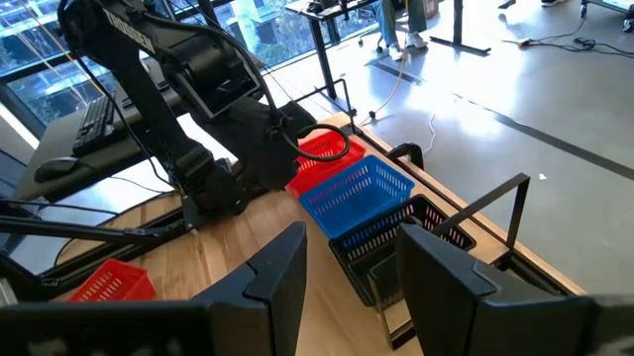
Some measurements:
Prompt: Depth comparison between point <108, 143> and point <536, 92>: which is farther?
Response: Point <536, 92>.

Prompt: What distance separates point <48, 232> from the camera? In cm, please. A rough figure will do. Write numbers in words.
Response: Fifty-five centimetres.

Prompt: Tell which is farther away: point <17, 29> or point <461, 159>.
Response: Point <17, 29>.

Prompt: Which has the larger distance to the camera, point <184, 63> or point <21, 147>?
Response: Point <21, 147>.

